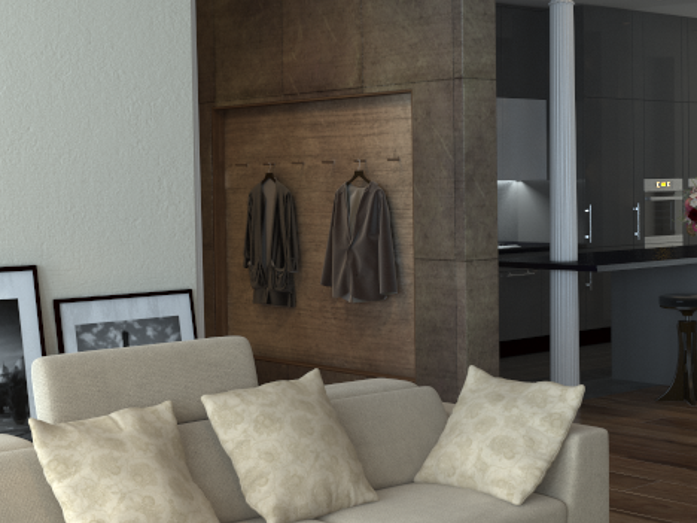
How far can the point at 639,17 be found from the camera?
11.9m

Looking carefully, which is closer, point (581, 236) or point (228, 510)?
point (228, 510)

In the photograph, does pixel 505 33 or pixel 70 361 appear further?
pixel 505 33

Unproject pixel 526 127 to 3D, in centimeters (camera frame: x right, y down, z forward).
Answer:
(157, -118, 1160)

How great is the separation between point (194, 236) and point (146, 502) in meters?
2.45

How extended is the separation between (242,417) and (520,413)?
1000mm

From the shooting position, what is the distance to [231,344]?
14.6 feet

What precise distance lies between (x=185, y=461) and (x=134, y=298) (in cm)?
189

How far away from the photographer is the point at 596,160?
11.6 m

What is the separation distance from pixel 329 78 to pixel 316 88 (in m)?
0.14

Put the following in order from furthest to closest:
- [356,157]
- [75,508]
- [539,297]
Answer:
1. [539,297]
2. [356,157]
3. [75,508]

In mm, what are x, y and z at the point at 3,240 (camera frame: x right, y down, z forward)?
(-1427, -87, 5489)

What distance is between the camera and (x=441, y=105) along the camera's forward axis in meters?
7.36

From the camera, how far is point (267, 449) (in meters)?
4.20

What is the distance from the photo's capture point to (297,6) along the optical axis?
828 centimetres

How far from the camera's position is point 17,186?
5.52 m

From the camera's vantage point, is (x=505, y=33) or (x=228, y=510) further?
(x=505, y=33)

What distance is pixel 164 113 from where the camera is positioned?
598cm

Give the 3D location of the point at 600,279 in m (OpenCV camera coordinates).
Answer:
(2.24, 0.16, 11.69)

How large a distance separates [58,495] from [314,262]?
4.77m

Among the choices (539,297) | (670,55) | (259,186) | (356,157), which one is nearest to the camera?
(356,157)

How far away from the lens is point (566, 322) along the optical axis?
28.0ft

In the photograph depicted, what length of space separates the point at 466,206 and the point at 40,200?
2.58 m
